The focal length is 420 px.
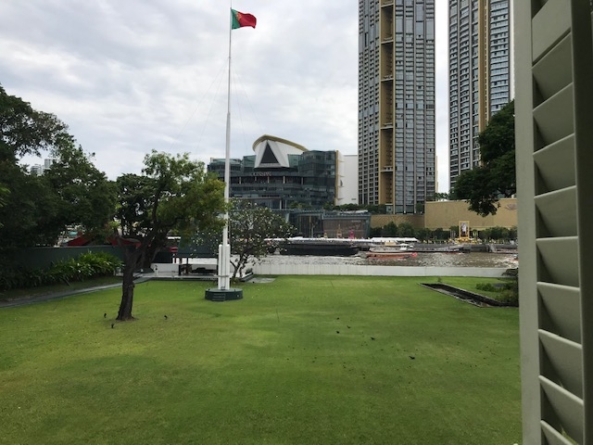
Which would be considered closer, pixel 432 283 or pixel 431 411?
pixel 431 411

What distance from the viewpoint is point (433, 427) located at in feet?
15.3

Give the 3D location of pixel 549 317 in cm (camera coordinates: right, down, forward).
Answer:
(91, 34, 150)

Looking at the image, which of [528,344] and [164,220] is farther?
[164,220]

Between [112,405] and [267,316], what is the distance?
6.60 meters

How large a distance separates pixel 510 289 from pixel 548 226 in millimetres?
15547

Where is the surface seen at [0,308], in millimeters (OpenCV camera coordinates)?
(-9528, 2759, 13367)

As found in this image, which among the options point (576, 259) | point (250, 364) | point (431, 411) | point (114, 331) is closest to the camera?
point (576, 259)

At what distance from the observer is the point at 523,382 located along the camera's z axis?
5.35 feet

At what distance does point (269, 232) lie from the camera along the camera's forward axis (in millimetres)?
22328

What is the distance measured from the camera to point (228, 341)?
8719mm

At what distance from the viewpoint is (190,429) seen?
15.1ft

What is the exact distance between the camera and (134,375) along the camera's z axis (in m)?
6.50

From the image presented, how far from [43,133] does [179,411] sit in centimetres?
1665

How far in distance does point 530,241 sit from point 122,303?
36.5ft

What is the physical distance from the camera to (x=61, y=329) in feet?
32.9

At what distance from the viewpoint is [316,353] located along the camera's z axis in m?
7.78

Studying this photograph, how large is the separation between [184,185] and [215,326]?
4.23m

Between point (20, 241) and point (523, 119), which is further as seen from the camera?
point (20, 241)

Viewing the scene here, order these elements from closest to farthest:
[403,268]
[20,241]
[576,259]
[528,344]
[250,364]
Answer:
1. [576,259]
2. [528,344]
3. [250,364]
4. [20,241]
5. [403,268]

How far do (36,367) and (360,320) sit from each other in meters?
7.40

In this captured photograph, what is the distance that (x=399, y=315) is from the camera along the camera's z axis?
1188cm

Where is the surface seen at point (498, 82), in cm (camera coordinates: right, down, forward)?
(3703, -2579, 7631)
